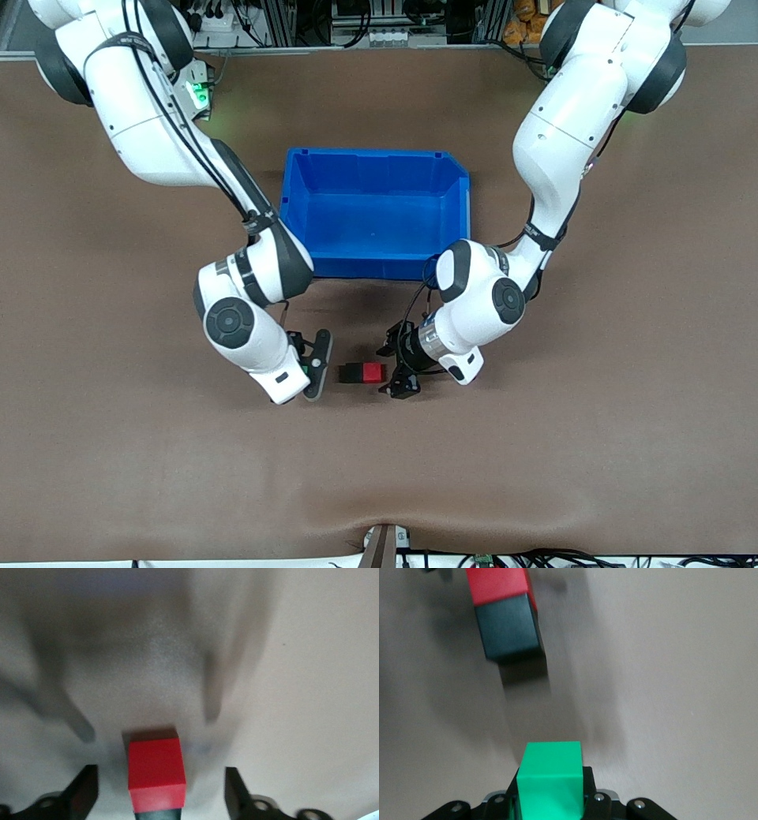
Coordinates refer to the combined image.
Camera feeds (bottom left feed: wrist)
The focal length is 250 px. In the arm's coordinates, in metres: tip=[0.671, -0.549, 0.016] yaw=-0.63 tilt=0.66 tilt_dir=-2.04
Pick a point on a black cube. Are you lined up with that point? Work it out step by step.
Black cube: pixel (160, 816)
Going straight down, the gripper lands at: (161, 784)
Offset right in the picture ~ -0.003 m
Offset up in the picture ~ -0.012 m
Picture right, in the arm's axes = (cos(yaw), sin(yaw)) = (cos(-0.63), sin(-0.63)) = (0.808, -0.589)
Picture up, in the arm's axes = (-sin(yaw), cos(yaw)) = (0.589, 0.808)
Move = offset right * picture right + offset up * picture up = -0.003 * (0.808, -0.589) + (-0.012) * (0.589, 0.808) = (-0.009, -0.008) m
Goal = tip + move = (0.671, -0.549) + (-0.009, -0.008) = (0.662, -0.557) m
Length of the move = sqrt((-0.009)**2 + (-0.008)**2) = 0.012 m
Lined up (within 0.02 m)? 0.012 < 0.02, so yes
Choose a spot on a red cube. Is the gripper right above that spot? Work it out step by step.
Red cube: pixel (154, 773)
Going straight down, the gripper lands at: (161, 784)
Offset right in the picture ~ -0.003 m
Offset up in the picture ~ 0.026 m
Picture right, in the arm's axes = (cos(yaw), sin(yaw)) = (cos(-0.63), sin(-0.63)) = (0.808, -0.589)
Picture up, in the arm's axes = (-sin(yaw), cos(yaw)) = (0.589, 0.808)
Move = offset right * picture right + offset up * picture up = -0.003 * (0.808, -0.589) + 0.026 * (0.589, 0.808) = (0.013, 0.023) m
Goal = tip + move = (0.671, -0.549) + (0.013, 0.023) = (0.684, -0.526) m
Length of the move = sqrt(0.013**2 + 0.023**2) = 0.026 m
Lined up (within 0.02 m)? 0.026 >= 0.02, so no
